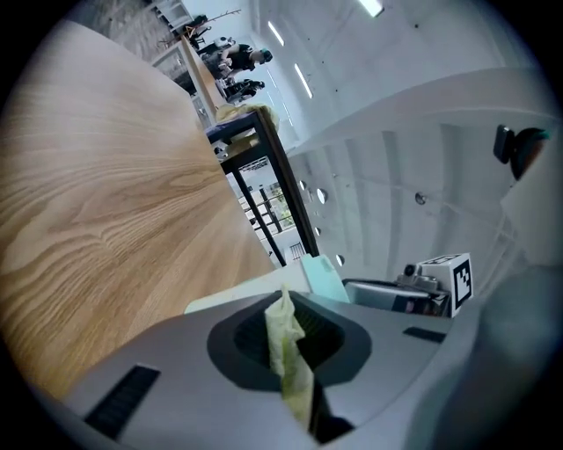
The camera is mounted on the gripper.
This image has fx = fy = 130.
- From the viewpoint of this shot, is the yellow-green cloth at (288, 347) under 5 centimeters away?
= no
